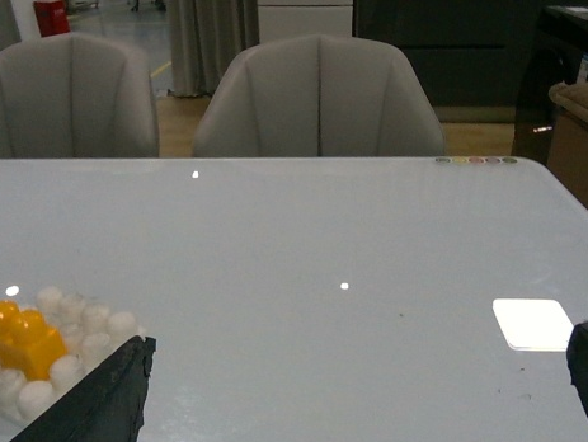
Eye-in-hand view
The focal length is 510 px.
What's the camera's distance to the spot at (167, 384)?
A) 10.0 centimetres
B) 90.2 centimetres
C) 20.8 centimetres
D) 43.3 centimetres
D)
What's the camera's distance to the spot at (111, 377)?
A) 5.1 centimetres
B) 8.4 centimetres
B)
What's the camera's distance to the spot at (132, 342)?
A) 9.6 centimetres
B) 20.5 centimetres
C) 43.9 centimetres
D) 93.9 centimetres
A)
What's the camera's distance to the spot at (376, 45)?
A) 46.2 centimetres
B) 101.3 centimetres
B)
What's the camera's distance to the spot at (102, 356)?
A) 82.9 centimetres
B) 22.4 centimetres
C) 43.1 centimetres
C)
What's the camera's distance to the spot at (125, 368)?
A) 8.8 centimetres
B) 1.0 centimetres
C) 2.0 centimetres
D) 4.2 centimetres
A)
